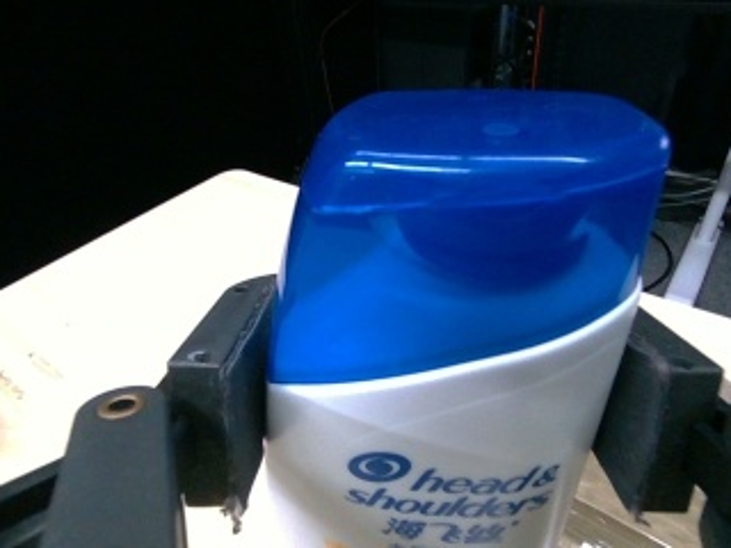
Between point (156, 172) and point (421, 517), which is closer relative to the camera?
point (421, 517)

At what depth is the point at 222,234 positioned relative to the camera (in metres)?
0.511

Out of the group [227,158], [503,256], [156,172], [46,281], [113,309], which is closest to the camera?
[503,256]

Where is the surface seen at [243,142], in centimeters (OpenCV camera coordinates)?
(-29.4, -31.7, 119.9)

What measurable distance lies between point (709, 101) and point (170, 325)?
1937mm

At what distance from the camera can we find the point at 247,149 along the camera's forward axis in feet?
3.999

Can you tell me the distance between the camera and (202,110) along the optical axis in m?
1.079

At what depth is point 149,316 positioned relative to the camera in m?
0.419

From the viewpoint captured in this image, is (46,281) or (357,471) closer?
(357,471)

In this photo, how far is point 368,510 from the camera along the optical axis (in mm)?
77

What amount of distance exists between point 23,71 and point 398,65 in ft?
3.249

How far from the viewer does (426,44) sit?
1.412 meters

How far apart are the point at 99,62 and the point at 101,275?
60.3 cm

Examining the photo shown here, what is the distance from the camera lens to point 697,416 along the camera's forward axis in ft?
0.225

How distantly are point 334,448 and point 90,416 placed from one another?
33 millimetres

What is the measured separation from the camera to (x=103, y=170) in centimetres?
95.3

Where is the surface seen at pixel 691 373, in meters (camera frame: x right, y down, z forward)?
(0.044, 0.013, 0.067)

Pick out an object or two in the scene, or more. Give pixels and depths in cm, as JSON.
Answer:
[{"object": "white shampoo bottle", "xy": [446, 446], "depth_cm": 6.9}, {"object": "blue cap", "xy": [467, 215], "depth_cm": 5.6}]
